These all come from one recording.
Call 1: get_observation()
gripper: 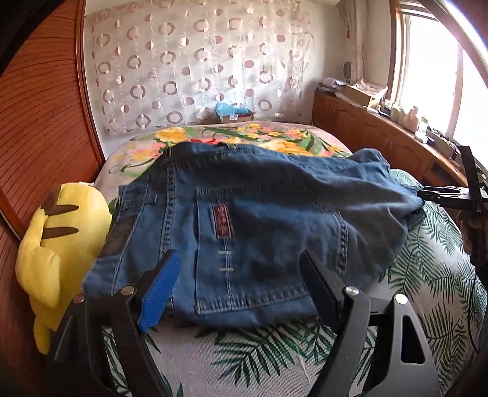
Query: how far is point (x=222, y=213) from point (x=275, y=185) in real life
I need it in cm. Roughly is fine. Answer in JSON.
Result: {"value_cm": 8}
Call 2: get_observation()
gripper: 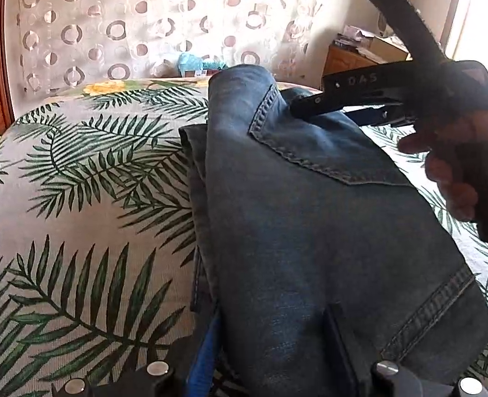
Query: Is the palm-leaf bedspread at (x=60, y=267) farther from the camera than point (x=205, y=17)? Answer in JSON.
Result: {"value": false}
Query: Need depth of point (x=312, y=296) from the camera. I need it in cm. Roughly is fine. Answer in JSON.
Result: {"value_cm": 11}
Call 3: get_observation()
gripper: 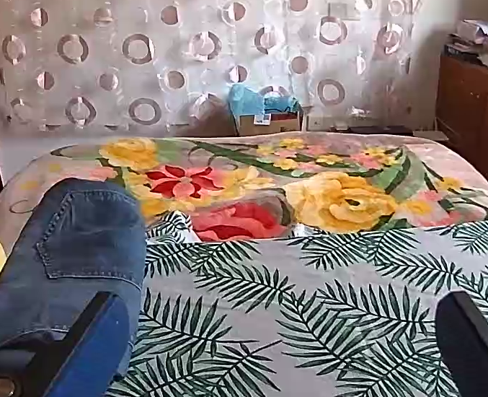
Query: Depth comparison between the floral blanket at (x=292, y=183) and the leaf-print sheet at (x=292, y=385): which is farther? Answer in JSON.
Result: {"value": "floral blanket"}
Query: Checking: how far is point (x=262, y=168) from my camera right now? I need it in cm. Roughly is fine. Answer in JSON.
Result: {"value_cm": 134}
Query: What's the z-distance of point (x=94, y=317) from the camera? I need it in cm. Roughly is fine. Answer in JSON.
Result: {"value_cm": 10}
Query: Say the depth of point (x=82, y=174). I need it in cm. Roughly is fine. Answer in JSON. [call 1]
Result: {"value_cm": 65}
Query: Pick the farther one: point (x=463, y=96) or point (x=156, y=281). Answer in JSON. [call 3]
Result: {"value": "point (x=463, y=96)"}
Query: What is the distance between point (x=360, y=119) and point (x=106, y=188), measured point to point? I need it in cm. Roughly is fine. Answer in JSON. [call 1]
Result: {"value_cm": 188}
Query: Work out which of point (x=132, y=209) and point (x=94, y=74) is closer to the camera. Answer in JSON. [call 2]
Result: {"value": "point (x=132, y=209)"}
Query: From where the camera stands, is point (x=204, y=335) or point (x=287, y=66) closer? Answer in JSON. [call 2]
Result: {"value": "point (x=204, y=335)"}
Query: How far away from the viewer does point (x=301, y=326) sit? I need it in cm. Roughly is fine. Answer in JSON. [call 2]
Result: {"value_cm": 11}
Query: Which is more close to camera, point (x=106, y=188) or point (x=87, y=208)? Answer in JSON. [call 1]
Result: {"value": "point (x=87, y=208)"}
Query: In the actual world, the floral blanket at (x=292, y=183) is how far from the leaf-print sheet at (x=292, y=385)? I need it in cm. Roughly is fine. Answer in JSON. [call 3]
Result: {"value_cm": 92}
